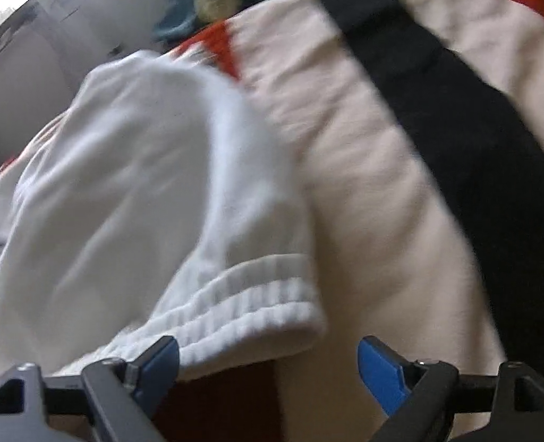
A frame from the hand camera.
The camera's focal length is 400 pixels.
> At what distance from the camera does the point at column 366, row 165 appear?
263 millimetres
> What's the distance to the point at column 474, row 251 from the camera position?
187 millimetres
> how far away is the point at column 455, row 236 from the point at column 194, row 46
417 millimetres
